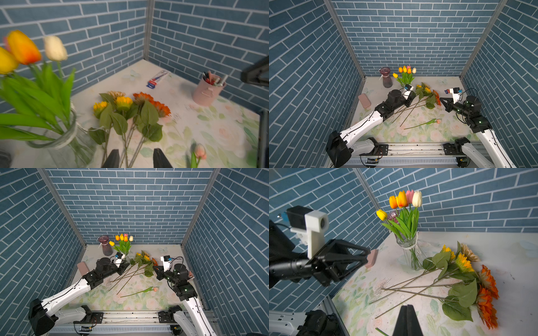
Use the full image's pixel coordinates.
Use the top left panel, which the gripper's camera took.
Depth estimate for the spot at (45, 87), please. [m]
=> 0.198 m.
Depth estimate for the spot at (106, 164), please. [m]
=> 0.071 m.
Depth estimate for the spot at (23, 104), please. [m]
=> 0.194 m.
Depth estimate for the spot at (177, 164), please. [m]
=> 0.320 m.
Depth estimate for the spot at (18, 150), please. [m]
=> 0.334 m.
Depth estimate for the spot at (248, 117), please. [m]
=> 0.460 m.
